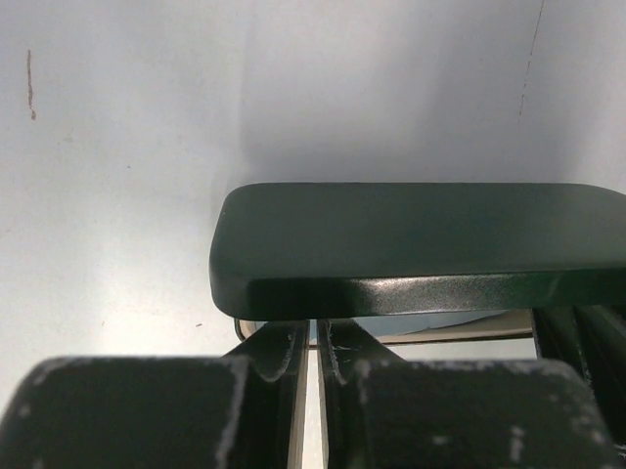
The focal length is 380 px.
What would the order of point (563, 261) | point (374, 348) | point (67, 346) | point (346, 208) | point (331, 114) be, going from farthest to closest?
point (67, 346)
point (331, 114)
point (346, 208)
point (563, 261)
point (374, 348)

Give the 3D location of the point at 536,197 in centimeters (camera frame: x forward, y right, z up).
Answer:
(16.0, 9.3, 1.7)

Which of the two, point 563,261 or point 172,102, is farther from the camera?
point 172,102

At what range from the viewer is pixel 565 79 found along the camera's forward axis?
0.556 feet

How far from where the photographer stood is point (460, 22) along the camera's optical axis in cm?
15.7

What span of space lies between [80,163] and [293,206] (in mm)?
95

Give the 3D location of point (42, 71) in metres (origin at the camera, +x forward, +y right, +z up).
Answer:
(0.147, -0.106, 0.064)

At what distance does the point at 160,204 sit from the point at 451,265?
0.414 feet

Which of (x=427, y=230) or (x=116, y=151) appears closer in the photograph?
(x=427, y=230)

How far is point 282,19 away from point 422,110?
7.0 centimetres

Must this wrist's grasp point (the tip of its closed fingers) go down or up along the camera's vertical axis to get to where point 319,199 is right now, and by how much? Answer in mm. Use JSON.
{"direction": "up", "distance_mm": 32}

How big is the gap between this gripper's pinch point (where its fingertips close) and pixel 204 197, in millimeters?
63

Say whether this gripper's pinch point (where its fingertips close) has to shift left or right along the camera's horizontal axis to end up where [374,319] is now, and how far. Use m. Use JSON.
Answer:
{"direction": "right", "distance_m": 0.031}

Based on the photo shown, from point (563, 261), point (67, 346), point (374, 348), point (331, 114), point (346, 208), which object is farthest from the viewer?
point (67, 346)

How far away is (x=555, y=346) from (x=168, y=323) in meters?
0.177

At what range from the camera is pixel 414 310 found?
0.102 metres

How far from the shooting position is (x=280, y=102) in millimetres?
160

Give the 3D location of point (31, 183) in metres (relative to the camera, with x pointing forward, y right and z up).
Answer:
(0.160, -0.121, 0.023)

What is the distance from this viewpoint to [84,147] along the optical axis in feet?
0.517

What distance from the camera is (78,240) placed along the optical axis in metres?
0.171

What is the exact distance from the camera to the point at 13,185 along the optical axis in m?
0.160

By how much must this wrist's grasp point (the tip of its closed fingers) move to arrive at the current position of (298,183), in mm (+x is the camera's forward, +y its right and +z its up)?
(15, -6, 41)

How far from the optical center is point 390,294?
0.099m

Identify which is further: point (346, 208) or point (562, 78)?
point (562, 78)

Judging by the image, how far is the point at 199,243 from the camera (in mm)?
177

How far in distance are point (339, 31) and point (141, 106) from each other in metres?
0.086

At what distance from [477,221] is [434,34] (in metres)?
0.082
